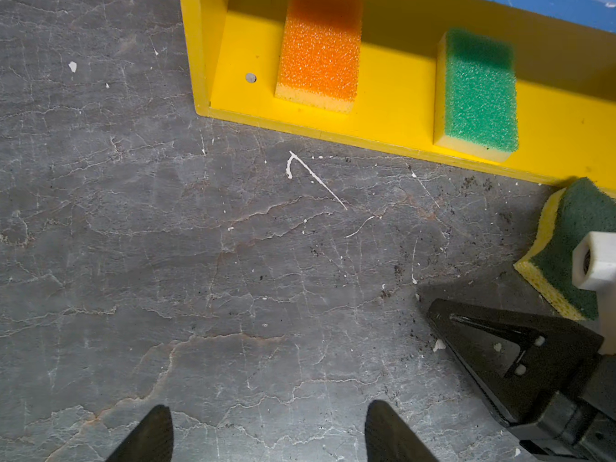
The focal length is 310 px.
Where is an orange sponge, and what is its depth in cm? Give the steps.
Position in the image: (321, 43)
Edge pixels: (282, 42), (360, 53)
Size in pixels = sqrt((360 - 282)^2 + (53 - 42)^2) = 79 px
Real size: about 6.9 cm
Depth = focal length * real size / size in pixels = 310 * 6.9 / 79 = 27.1 cm
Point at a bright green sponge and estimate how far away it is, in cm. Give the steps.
Position in the image: (479, 90)
Edge pixels: (476, 157), (478, 35)
Size in pixels = sqrt((478 - 476)^2 + (157 - 35)^2) = 122 px
Real size: about 11.6 cm
Depth = focal length * real size / size in pixels = 310 * 11.6 / 122 = 29.5 cm
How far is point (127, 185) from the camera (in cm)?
24.6
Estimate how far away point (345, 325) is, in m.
0.241
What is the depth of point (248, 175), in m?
0.262
